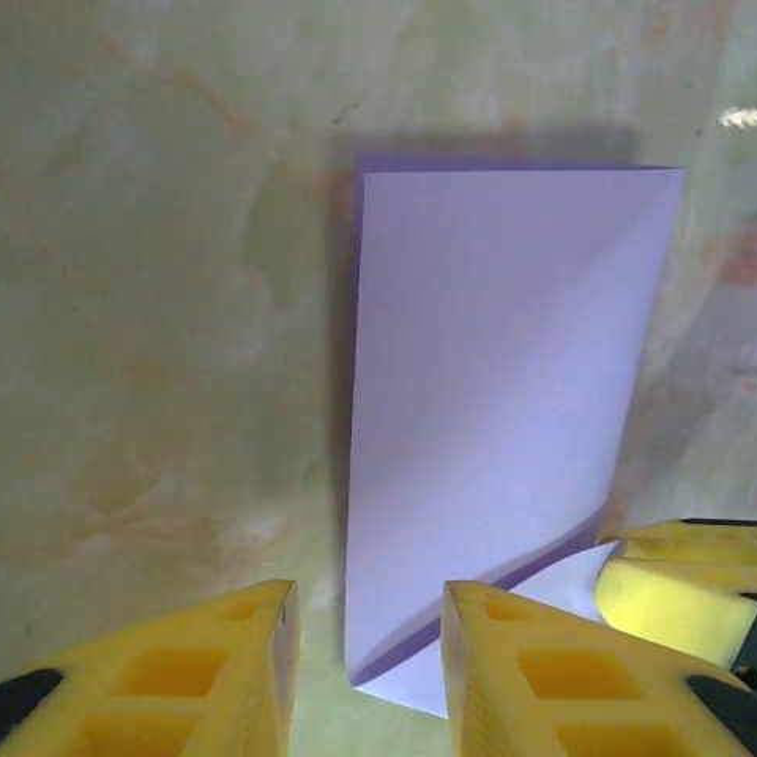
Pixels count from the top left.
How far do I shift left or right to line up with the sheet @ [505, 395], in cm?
right by 3.0 centimeters
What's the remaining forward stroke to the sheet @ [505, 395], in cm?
5.2 centimeters
